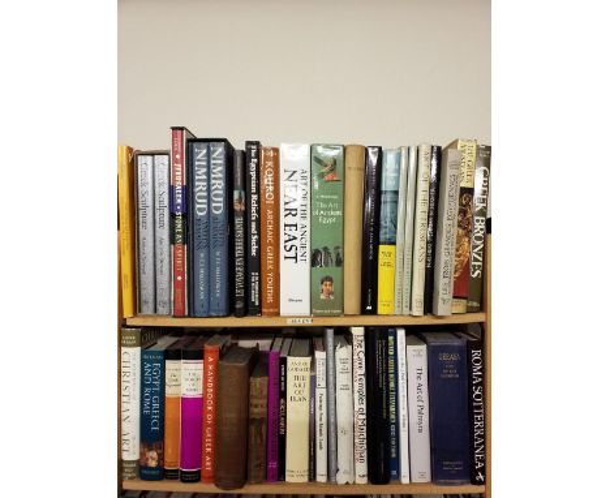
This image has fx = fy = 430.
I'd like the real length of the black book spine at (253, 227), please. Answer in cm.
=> 31 cm
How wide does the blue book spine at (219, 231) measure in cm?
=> 3 cm
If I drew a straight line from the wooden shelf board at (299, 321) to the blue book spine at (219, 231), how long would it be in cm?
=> 21 cm
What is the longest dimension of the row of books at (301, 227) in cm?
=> 64 cm
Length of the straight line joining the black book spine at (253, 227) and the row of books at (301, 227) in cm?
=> 9 cm
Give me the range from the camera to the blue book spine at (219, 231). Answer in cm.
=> 74 cm
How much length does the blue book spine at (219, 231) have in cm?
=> 30 cm
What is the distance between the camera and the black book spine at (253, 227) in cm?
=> 75 cm
